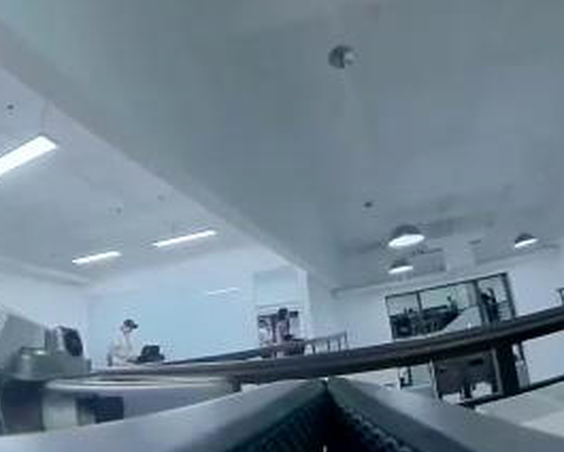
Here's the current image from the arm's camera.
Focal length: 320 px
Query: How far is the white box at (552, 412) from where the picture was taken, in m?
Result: approx. 0.451 m
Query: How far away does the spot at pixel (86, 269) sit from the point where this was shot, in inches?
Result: approx. 251.4 in
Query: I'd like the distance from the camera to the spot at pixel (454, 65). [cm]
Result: approx. 299.3 cm
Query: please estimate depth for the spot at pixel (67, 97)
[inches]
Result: approx. 54.6 in
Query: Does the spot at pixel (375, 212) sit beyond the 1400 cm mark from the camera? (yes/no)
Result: no
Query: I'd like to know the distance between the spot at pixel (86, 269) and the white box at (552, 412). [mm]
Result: approx. 7559 mm
